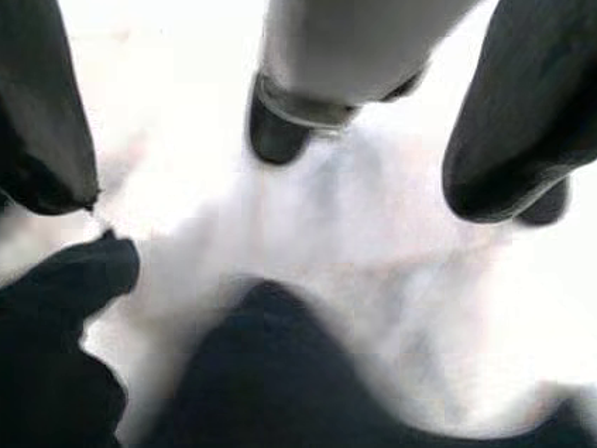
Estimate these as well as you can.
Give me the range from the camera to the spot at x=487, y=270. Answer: It's 62.5 centimeters away.
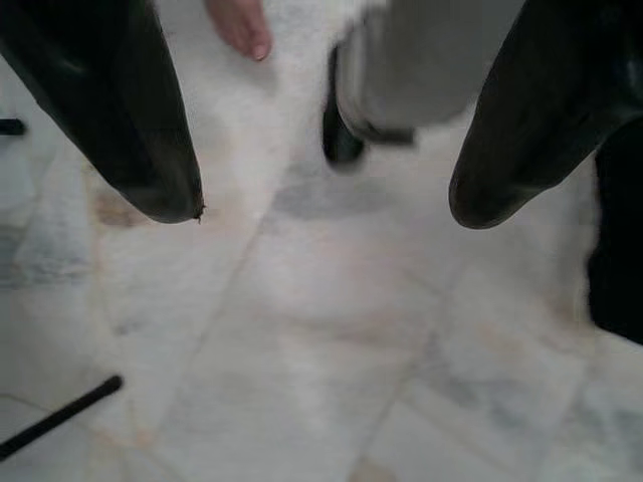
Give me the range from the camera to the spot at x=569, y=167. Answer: It's 7.0 centimeters away.
